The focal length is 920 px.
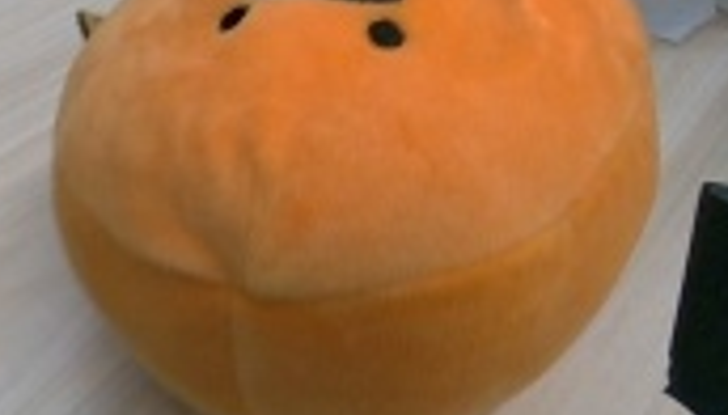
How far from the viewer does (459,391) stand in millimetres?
163

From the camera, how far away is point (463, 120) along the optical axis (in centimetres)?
14.9

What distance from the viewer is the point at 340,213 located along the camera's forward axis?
0.141 meters

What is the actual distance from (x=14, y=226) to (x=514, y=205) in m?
0.150

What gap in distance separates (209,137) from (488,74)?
0.047 m

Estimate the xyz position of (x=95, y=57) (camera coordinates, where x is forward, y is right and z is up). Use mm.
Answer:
(165, -50, 28)

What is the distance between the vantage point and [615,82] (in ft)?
0.577

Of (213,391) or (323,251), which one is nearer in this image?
(323,251)

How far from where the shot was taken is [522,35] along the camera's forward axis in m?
0.163

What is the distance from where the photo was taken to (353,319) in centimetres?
14.7

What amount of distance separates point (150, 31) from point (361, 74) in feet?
0.134

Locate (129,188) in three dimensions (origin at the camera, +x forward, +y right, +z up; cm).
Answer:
(14.9, -3.9, 0.3)

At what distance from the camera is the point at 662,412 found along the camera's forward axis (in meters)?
0.229

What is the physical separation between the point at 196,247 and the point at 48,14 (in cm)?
20.9

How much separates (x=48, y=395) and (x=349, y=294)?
0.098 meters

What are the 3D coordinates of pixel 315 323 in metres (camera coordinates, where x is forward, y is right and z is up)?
(0.147, -0.008, -0.018)

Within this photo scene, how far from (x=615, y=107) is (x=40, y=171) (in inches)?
6.46

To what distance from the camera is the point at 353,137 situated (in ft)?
0.466

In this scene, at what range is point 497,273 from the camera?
15.2cm
